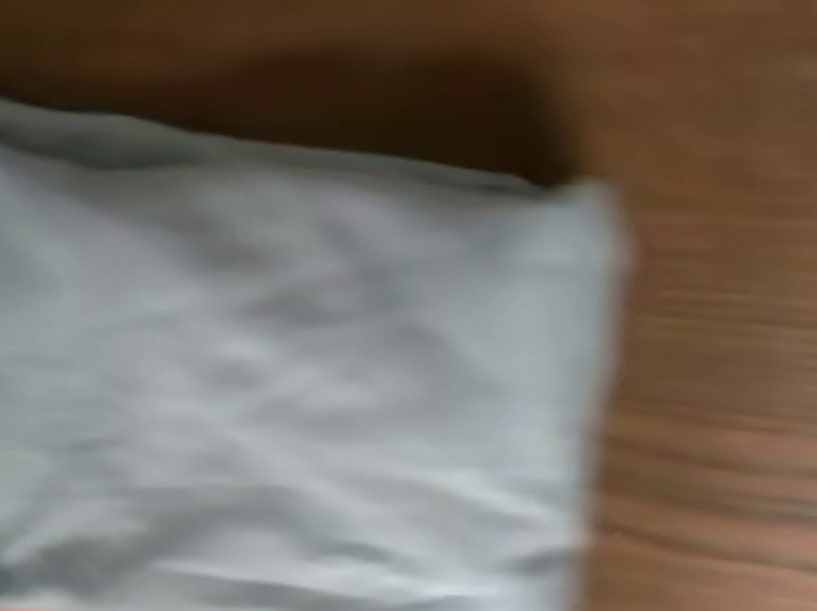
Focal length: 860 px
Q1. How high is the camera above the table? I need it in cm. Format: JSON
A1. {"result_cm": 18.0}

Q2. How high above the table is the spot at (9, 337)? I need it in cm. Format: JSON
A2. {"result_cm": 1.9}

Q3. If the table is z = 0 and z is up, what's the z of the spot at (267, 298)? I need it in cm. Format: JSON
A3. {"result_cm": 1.8}

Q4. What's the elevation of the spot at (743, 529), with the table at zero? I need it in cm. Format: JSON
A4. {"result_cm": 0.0}

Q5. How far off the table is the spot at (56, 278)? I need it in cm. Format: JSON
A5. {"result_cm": 2.0}

